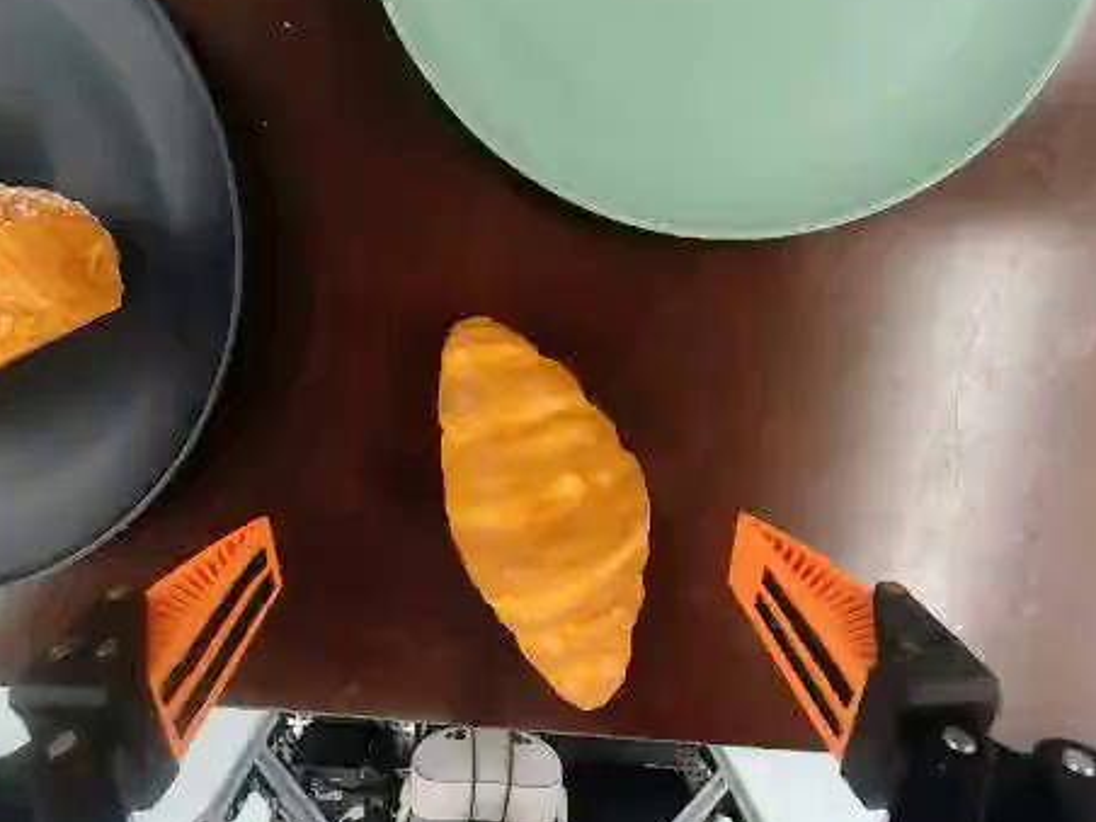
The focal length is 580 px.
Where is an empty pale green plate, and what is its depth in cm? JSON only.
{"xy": [735, 3], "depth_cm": 20.0}
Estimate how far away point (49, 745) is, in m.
0.100
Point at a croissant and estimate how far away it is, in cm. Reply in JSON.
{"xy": [544, 515], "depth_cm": 18.0}
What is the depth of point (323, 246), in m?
0.215
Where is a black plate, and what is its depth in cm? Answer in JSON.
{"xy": [23, 461], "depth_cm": 21.8}
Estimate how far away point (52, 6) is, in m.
0.197
